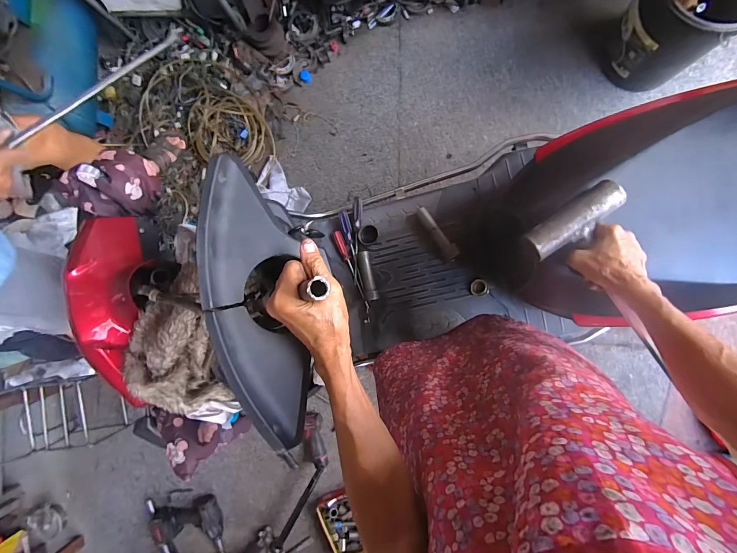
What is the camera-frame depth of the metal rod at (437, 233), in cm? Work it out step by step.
Edges: (416, 210), (455, 258)
Physical size parallel to the image plane ≈ 15.4 cm
Size in pixels = √((455 − 416)² + (258 − 210)²) = 62 px
Focal length ≈ 350 px
Depth = focal length × physical size ÷ size in pixels = 350 × 15.4 ÷ 62 = 86.9 cm
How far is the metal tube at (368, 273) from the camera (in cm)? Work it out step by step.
Edges: (361, 250), (373, 301)
Physical size parallel to the image plane ≈ 13.8 cm
Size in pixels = √((373 − 361)² + (301 − 250)²) = 52 px
Depth = focal length × physical size ÷ size in pixels = 350 × 13.8 ÷ 52 = 92.9 cm
